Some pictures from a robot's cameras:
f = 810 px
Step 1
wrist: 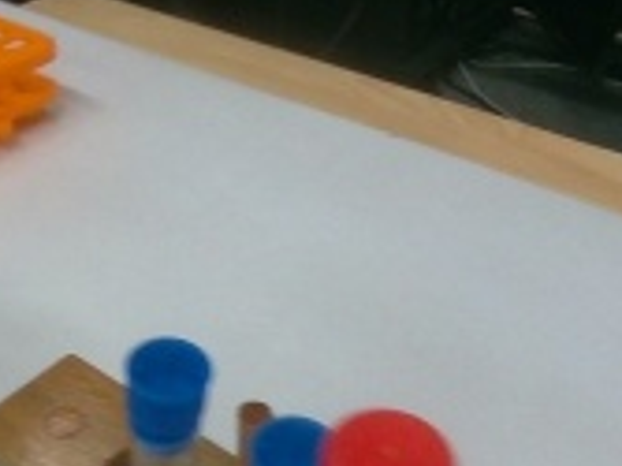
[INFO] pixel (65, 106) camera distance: 50.0 cm
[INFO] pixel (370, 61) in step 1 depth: 175.5 cm
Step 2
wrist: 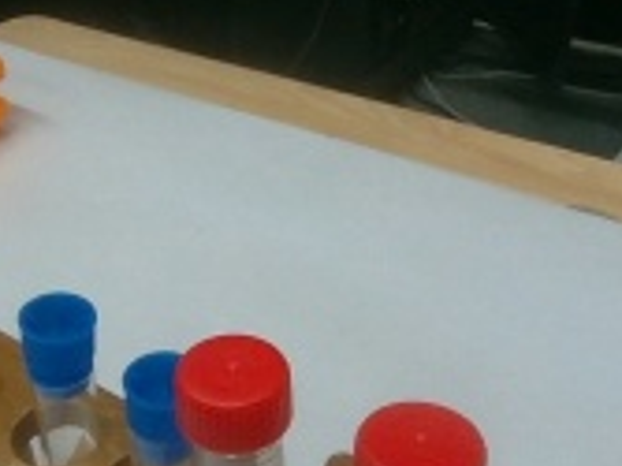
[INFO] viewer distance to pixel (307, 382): 32.4 cm
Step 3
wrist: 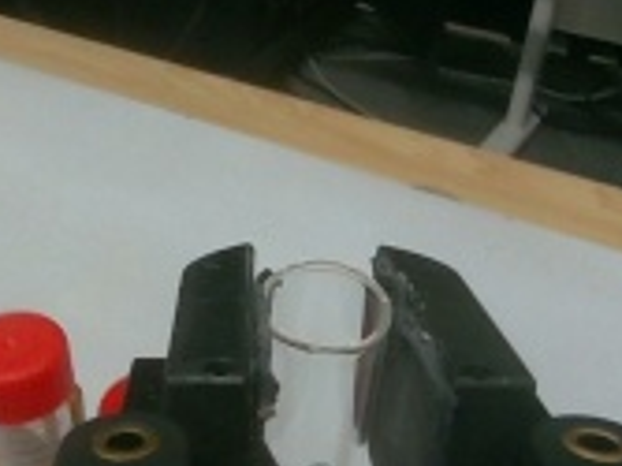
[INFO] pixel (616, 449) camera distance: 7.4 cm
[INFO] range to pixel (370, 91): 201.2 cm
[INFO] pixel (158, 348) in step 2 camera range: 34.0 cm
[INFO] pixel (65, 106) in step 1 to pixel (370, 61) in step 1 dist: 131.5 cm
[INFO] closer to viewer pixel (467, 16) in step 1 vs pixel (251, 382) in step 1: pixel (251, 382) in step 1
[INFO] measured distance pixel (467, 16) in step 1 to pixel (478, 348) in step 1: 182.4 cm
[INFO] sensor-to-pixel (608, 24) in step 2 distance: 212.3 cm
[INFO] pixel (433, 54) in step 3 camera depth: 180.6 cm
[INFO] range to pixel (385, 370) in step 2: 33.1 cm
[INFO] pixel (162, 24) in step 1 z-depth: 66.4 cm
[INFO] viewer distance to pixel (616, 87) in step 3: 205.2 cm
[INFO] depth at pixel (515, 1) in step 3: 217.8 cm
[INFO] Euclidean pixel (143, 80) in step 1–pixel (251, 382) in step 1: 28.4 cm
